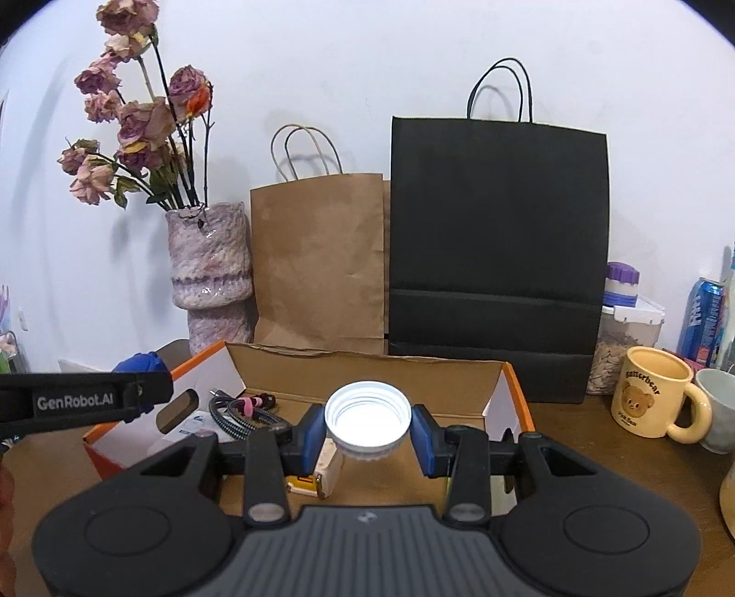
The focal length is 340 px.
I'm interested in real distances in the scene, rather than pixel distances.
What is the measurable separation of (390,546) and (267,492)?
28mm

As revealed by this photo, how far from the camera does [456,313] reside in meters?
0.38

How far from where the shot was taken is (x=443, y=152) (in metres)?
0.33

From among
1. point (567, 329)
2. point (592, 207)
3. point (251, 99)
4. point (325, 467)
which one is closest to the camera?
point (325, 467)

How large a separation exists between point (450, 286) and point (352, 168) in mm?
237

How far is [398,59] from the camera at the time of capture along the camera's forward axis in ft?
1.25

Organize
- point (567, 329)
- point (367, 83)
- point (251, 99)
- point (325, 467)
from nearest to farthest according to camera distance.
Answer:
1. point (325, 467)
2. point (567, 329)
3. point (367, 83)
4. point (251, 99)

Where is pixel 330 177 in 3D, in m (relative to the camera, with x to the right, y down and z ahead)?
(-0.052, -0.203, 0.416)

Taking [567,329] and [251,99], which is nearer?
[567,329]

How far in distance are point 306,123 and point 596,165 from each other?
0.41m

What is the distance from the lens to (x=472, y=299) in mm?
369

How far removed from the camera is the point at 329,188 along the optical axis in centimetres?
42.0

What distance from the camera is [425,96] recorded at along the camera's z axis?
397 millimetres

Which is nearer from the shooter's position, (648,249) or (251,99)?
(648,249)

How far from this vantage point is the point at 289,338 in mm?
488

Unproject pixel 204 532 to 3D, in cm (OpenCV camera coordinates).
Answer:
(-2.8, 3.4, 4.6)

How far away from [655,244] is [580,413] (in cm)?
30.4

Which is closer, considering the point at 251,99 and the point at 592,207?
the point at 592,207

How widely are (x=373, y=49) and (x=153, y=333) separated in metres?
0.71

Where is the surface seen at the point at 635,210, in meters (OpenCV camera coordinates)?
(0.400, -0.183, 0.374)

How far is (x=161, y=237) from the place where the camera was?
57.6 centimetres

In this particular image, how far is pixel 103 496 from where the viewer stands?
0.157ft

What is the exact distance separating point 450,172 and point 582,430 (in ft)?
1.05
